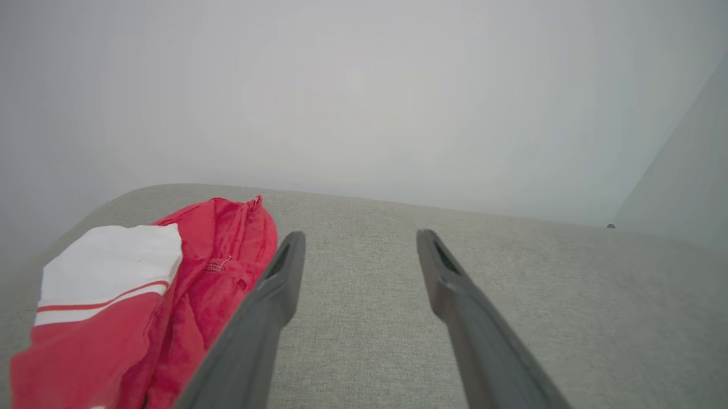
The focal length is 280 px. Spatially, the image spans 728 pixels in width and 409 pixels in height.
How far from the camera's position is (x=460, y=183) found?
2.033 ft

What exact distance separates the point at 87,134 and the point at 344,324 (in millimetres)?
653

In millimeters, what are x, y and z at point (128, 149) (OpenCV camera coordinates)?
(-475, -90, 556)

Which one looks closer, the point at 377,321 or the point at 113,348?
the point at 113,348

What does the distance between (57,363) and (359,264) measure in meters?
0.236

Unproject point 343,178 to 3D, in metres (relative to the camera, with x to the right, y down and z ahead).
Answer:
(-0.038, -0.033, 0.604)

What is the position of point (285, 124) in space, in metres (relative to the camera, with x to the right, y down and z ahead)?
(-0.147, -0.135, 0.544)

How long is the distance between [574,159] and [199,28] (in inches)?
30.57

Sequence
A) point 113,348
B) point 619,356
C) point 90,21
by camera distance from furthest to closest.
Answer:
point 90,21 → point 619,356 → point 113,348

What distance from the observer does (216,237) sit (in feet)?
1.057

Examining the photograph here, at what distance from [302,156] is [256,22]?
24.5 cm

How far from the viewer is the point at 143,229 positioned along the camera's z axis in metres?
0.261

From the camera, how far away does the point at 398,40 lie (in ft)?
1.572

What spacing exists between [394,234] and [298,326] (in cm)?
17.6

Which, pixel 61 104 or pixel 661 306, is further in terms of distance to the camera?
pixel 61 104

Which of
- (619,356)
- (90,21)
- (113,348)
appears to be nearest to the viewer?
(113,348)

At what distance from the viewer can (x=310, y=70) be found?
498mm

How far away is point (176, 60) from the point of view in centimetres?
48.1

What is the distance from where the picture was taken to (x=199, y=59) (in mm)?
482

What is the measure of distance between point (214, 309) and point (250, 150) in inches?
15.45

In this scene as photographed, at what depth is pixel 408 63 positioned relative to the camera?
498mm

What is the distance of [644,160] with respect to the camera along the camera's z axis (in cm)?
60.4

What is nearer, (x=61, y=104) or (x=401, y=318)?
(x=401, y=318)
